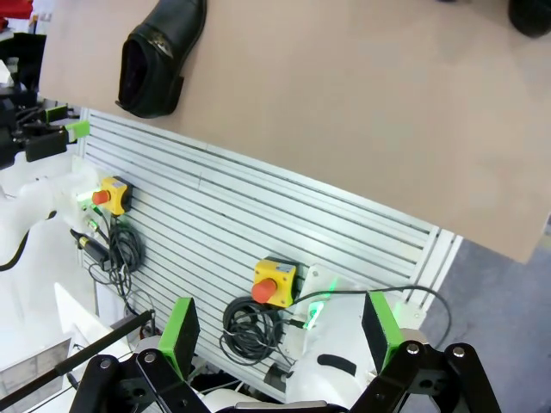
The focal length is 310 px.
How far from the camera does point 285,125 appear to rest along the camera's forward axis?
41.9 centimetres

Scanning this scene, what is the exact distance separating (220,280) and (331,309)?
28.9 centimetres

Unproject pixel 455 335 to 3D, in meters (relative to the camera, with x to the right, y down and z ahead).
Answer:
(0.823, 0.560, 1.192)

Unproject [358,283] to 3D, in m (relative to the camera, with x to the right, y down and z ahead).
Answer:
(0.157, 0.133, 0.566)

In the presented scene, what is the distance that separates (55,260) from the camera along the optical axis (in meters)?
1.149

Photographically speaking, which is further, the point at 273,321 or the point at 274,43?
the point at 273,321

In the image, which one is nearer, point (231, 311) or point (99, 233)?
point (231, 311)

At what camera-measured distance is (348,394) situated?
34.5 cm

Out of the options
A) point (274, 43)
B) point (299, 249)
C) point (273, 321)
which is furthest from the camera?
point (273, 321)

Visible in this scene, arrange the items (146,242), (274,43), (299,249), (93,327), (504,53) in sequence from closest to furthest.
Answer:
(504,53) → (274,43) → (299,249) → (146,242) → (93,327)

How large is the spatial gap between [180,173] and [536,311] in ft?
5.043

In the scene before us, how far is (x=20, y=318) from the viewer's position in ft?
3.329

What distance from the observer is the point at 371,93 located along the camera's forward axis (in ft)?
1.180

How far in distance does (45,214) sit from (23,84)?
2669 millimetres

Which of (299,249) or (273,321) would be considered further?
(273,321)

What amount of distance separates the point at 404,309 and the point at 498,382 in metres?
1.283

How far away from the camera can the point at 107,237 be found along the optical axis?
820 millimetres

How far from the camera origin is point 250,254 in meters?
0.660

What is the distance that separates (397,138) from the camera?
36.1 cm

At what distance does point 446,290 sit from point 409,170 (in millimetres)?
1062

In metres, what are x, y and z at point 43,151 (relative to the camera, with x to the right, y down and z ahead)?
(-0.288, -0.076, 0.306)

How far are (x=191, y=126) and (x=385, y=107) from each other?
0.301m

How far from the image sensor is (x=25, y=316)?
1.045 metres
